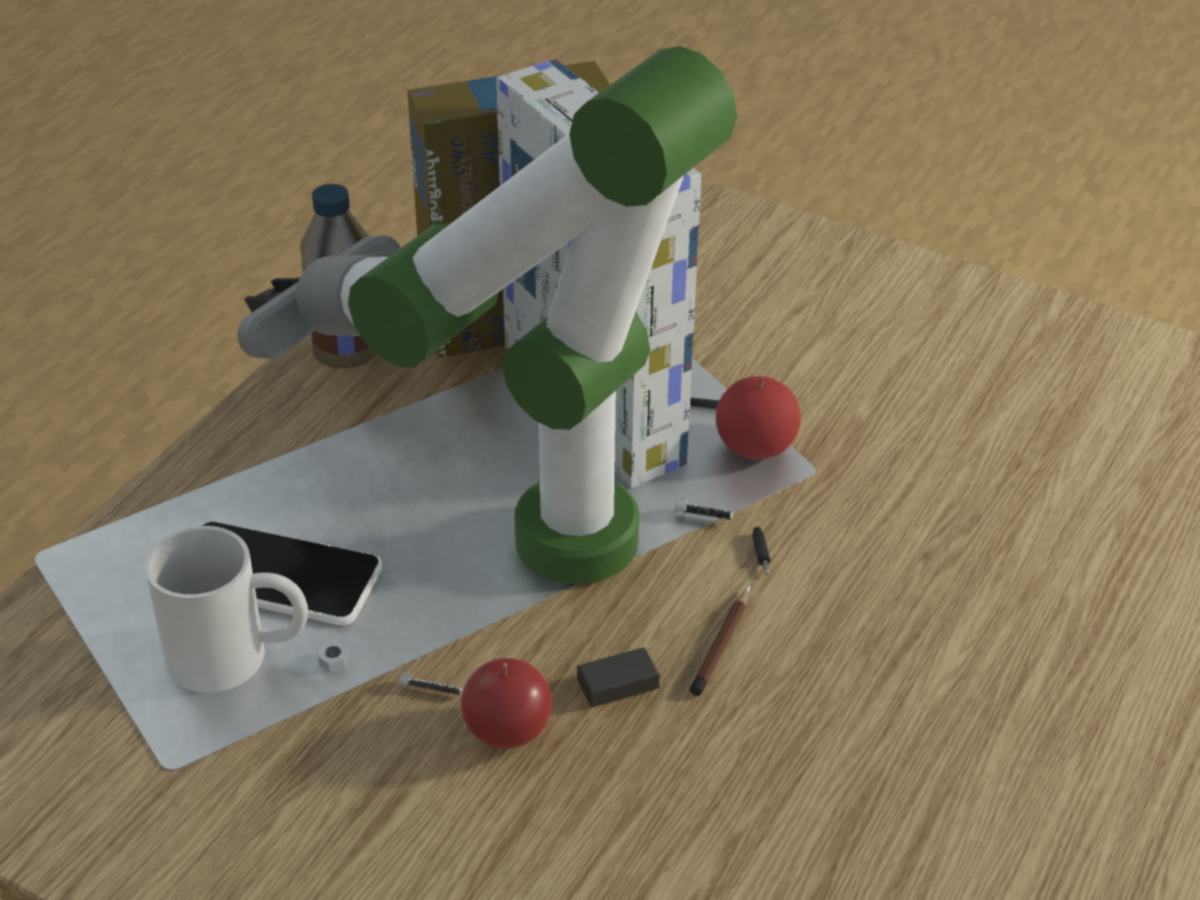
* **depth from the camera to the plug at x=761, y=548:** 4.7 feet
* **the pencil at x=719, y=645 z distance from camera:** 4.5 feet
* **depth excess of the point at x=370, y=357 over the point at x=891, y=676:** 0.9 feet
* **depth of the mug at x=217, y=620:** 4.2 feet
